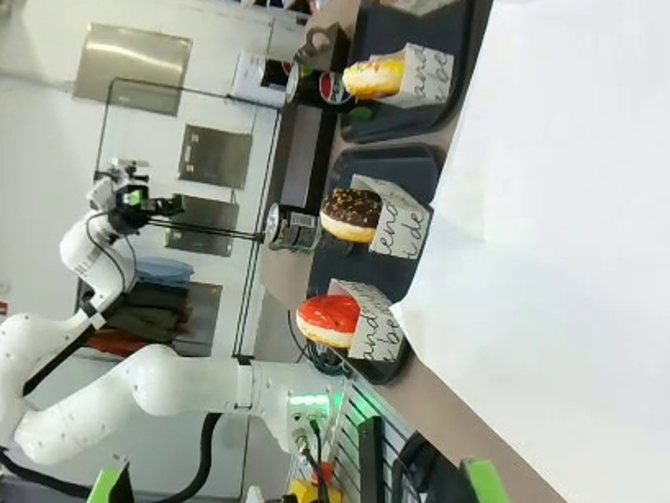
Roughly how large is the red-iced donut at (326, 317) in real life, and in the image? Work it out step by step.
Physical size: about 5.4 cm
Edge pixels: (320, 343), (332, 296)
Size in pixels = sqrt((332 - 320)^2 + (343 - 296)^2) = 49 px
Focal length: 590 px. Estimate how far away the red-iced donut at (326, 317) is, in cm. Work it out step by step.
Distance from the camera = focal length * physical size / size in pixels = 590 * 5.4 / 49 = 65.0 cm
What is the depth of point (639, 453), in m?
0.286
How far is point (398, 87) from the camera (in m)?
0.570
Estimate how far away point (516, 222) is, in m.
0.423
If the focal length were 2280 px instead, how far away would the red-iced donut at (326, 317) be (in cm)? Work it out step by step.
Distance from the camera = focal length * physical size / size in pixels = 2280 * 5.4 / 49 = 251.3 cm
